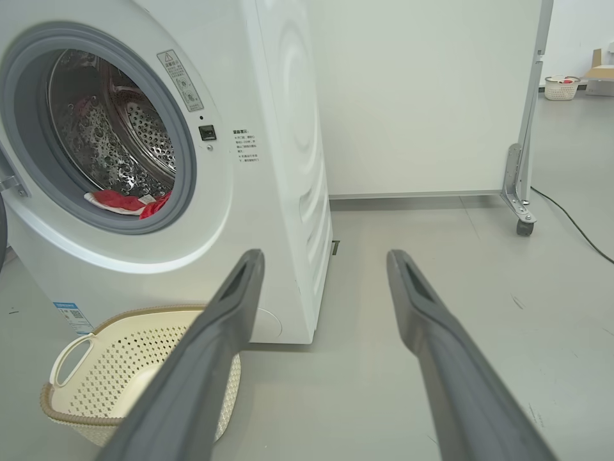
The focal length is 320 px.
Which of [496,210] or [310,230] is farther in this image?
[496,210]

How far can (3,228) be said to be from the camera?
19.97 inches

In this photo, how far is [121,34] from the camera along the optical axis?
402mm

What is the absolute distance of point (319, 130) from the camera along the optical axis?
2.734 ft

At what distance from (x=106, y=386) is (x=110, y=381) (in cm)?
1.2

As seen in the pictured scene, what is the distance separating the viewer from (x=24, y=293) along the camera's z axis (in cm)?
95.6

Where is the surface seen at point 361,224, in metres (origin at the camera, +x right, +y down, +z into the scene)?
(0.177, -0.021, 1.032)

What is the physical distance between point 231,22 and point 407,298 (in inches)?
15.34

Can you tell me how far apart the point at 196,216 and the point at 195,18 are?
263 mm

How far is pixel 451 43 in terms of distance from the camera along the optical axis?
804 mm

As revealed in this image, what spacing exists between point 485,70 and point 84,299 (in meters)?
1.086

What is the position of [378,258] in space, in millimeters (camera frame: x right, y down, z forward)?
(193, 76, 844)

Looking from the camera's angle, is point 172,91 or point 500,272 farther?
point 500,272

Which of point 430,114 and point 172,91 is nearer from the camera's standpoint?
point 172,91

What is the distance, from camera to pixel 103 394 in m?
0.529

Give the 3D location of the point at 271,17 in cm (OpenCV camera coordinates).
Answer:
(-4.7, -28.0, 43.1)

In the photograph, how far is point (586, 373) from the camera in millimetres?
468

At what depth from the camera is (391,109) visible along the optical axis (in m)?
0.896

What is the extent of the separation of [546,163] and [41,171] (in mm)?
1583

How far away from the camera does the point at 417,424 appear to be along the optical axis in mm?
446

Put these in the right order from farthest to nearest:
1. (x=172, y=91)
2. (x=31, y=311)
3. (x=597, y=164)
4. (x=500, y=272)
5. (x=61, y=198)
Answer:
(x=597, y=164) > (x=31, y=311) > (x=500, y=272) > (x=61, y=198) > (x=172, y=91)

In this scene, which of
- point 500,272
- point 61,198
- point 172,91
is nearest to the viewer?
point 172,91

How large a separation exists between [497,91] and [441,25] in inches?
8.88
